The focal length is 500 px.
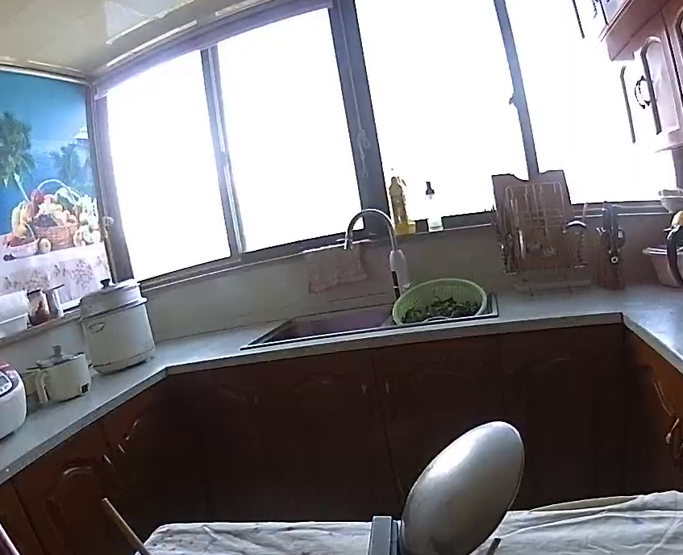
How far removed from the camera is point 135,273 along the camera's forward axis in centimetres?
247.1

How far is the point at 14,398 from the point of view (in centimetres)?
113.0

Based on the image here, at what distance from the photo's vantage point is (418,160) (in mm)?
2046

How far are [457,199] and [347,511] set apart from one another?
1.29m

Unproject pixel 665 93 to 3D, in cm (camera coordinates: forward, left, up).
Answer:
(121.8, -93.9, 63.4)

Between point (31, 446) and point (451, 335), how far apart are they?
1150 millimetres

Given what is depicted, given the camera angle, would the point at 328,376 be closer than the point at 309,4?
Yes

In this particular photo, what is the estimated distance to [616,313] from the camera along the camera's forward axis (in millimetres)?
1184

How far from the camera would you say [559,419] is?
125.1cm

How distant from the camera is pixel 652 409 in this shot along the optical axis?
0.95 m

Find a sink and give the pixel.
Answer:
(321, 323)

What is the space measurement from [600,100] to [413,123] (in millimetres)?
795

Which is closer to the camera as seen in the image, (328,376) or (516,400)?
(516,400)

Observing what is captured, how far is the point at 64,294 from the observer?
2033 millimetres

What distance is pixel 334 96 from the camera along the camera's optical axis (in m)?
2.12

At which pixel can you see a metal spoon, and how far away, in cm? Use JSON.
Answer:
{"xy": [467, 494], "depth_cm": 9.0}

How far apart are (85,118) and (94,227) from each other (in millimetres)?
605

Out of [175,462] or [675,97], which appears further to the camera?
[175,462]

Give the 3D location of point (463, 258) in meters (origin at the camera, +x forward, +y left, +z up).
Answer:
(1.809, -0.445, 0.078)
